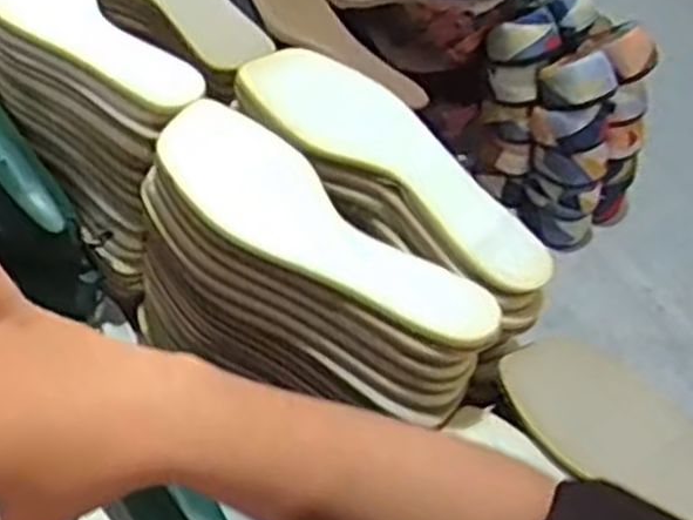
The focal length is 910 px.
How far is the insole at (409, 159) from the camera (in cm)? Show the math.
Edge pixels: (254, 60), (554, 271)
Real size ≈ 24.0 cm
Size in the image = √((554 - 254)² + (271 - 60)²) = 367 px
Distance = focal length · real size / size in the image = 910 · 24.0 / 367 = 59.5 cm
